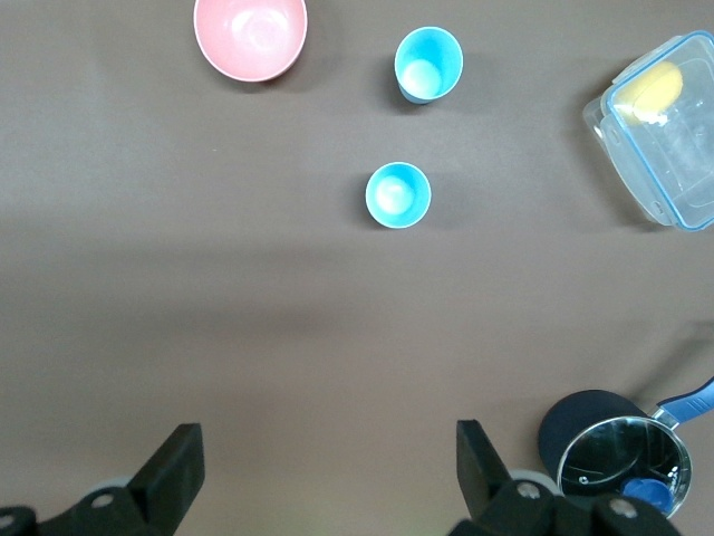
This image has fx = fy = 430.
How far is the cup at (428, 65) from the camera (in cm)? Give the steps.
Actual span ≈ 8.7 cm
Opposite edges: (428, 27), (428, 102)
Span in the image = 102 − 27 = 75 px
Depth = focal length × actual span ÷ span in the image = 430 × 8.7 ÷ 75 = 49.9 cm
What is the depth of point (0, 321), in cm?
62.6
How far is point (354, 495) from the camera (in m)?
0.664
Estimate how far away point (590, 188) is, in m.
0.575
